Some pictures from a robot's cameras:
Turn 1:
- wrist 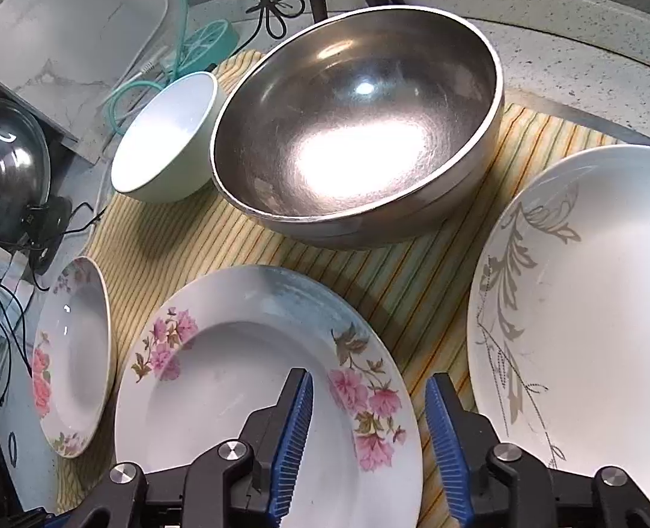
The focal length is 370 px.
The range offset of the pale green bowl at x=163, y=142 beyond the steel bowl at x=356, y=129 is 3 in.
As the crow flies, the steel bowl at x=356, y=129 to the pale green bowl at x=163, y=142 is 7 in.
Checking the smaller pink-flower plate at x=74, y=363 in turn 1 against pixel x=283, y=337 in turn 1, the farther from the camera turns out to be the smaller pink-flower plate at x=74, y=363 in turn 1.
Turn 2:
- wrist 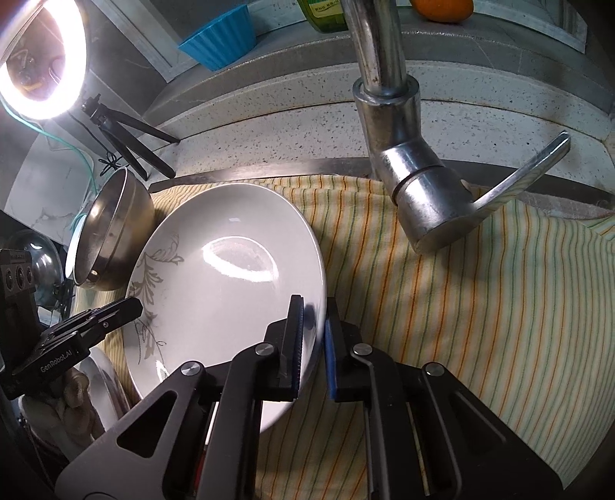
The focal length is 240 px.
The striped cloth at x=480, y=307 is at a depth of 4 in.
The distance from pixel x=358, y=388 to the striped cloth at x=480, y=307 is 4 in.
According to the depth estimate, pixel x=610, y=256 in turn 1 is 6 in from the camera.
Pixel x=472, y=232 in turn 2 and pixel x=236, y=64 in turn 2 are 13 in apart.
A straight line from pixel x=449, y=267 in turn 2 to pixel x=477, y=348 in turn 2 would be 2 in long.
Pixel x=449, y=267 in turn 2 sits 5 in from the camera.
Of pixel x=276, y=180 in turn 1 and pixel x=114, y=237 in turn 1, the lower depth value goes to pixel x=276, y=180 in turn 1.
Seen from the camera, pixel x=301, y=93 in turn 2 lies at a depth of 10 in.
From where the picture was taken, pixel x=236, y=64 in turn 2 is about 9 in away.
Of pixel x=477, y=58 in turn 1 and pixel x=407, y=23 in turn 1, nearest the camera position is pixel x=477, y=58 in turn 1.
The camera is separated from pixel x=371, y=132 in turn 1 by 8 in.
